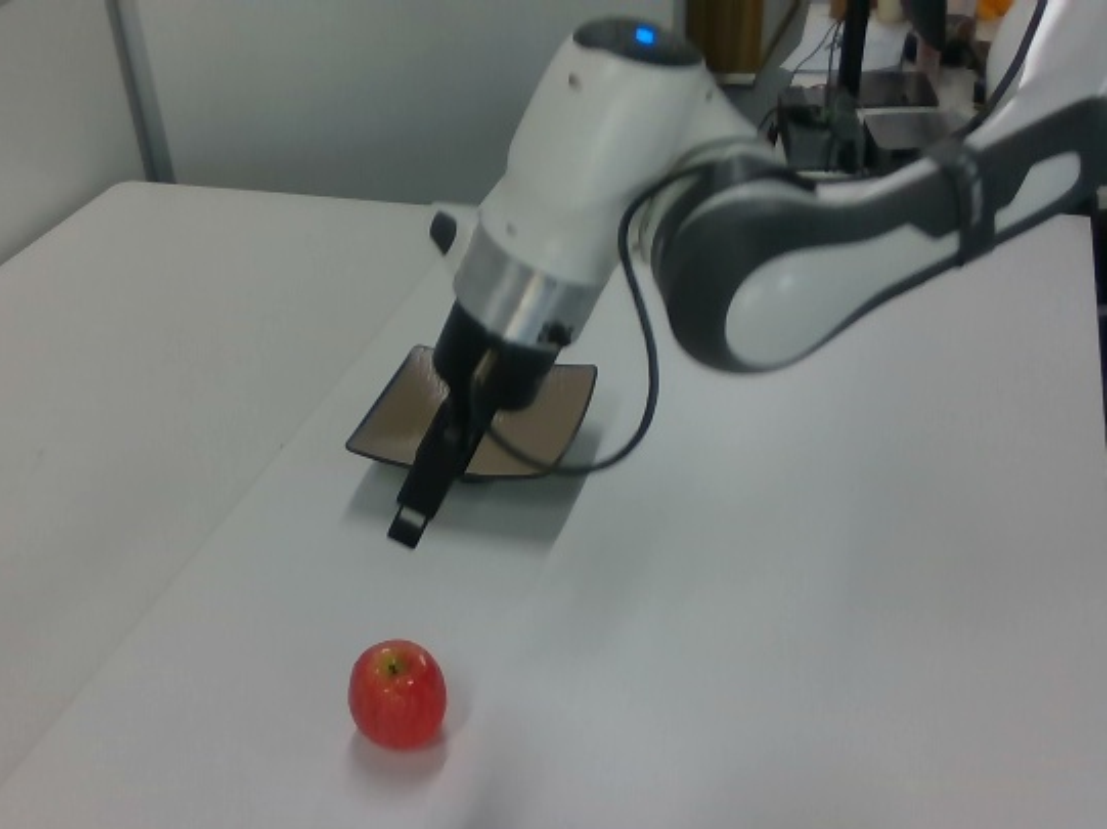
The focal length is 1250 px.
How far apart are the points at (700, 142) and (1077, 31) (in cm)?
20.5
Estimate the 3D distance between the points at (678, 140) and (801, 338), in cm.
13.1
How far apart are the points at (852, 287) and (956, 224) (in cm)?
6.4
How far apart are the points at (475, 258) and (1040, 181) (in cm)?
30.9
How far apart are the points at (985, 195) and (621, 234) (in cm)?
19.5
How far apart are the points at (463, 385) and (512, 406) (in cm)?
3.4
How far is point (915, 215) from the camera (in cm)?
65.1
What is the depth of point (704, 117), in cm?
69.7
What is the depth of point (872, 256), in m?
0.656
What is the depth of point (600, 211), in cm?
69.6
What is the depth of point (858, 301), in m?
0.670
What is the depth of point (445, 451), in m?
0.769
